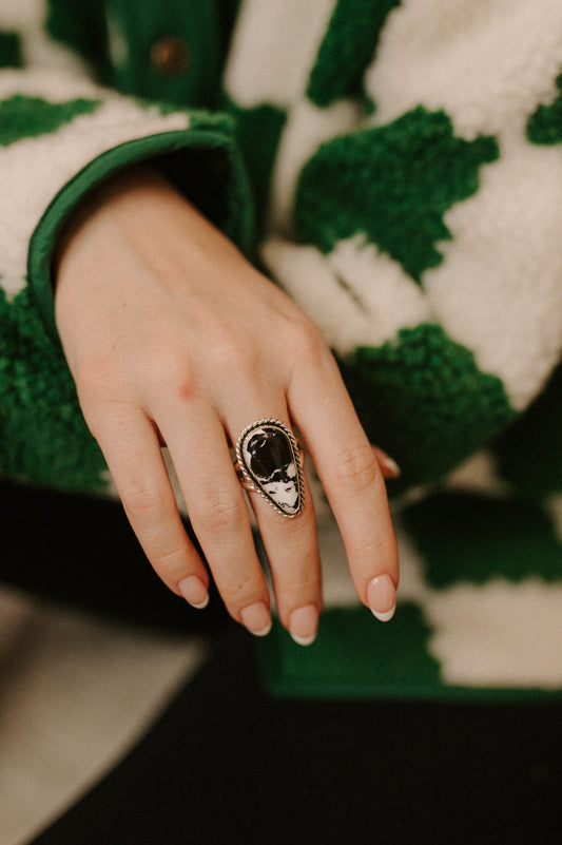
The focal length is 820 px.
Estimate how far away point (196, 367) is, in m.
0.26
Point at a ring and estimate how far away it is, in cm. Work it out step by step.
Position in the image: (272, 465)
Edge pixels: (254, 422), (292, 518)
Size in pixels = √((292 - 254)² + (518 - 422)²) = 103 px
True size ≈ 3.3 cm
Depth = focal length · true size / size in pixels = 820 · 3.3 / 103 = 26.3 cm
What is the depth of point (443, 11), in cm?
29.7
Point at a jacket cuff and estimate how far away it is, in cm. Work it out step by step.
Position in the image: (181, 164)
Edge pixels: (30, 248), (238, 155)
Size in pixels = √((238 - 30)² + (248 - 155)²) = 228 px
True size ≈ 8.2 cm
Depth = focal length · true size / size in pixels = 820 · 8.2 / 228 = 29.5 cm
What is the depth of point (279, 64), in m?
0.34
